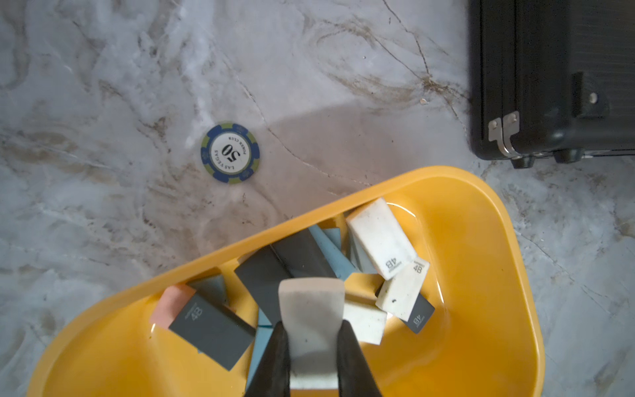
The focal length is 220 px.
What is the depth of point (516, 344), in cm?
13.9
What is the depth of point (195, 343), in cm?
12.9
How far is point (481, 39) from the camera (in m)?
0.175
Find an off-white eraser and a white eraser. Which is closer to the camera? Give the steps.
Off-white eraser: pixel (373, 225), depth ≈ 13.2 cm
White eraser: pixel (400, 291), depth ≈ 15.9 cm
Compare the depths: 13.2 < 15.9
Closer: off-white eraser
